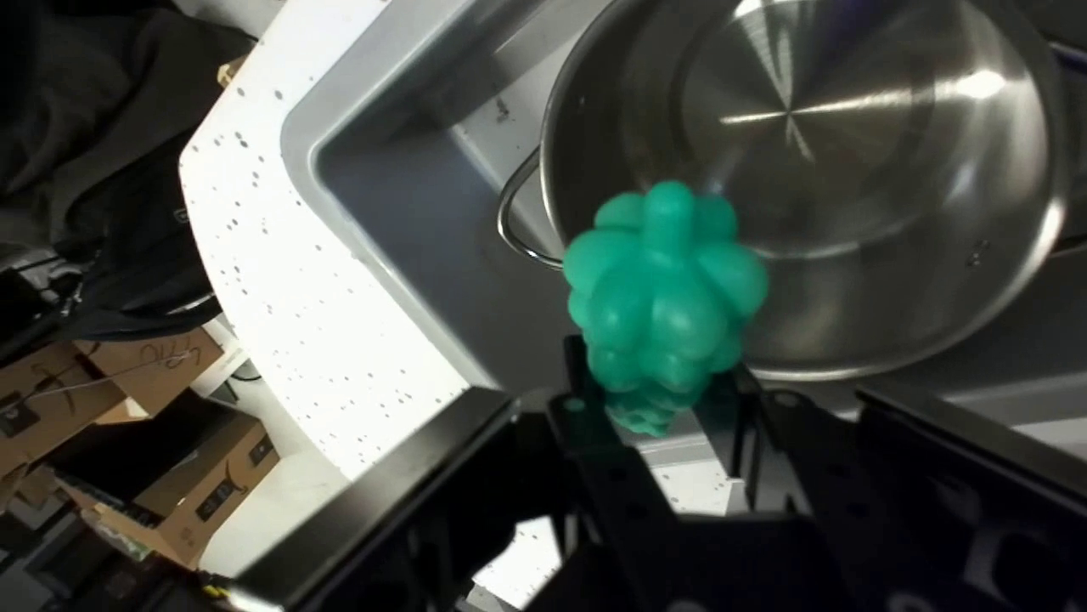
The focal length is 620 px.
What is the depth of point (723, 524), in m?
0.094
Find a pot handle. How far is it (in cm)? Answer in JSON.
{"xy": [526, 168], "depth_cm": 26.3}
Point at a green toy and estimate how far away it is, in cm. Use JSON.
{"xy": [669, 283], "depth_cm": 13.5}
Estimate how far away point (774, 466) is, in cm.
11.1
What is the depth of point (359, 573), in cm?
8.3
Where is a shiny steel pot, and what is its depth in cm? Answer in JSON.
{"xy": [858, 113], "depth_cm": 18.5}
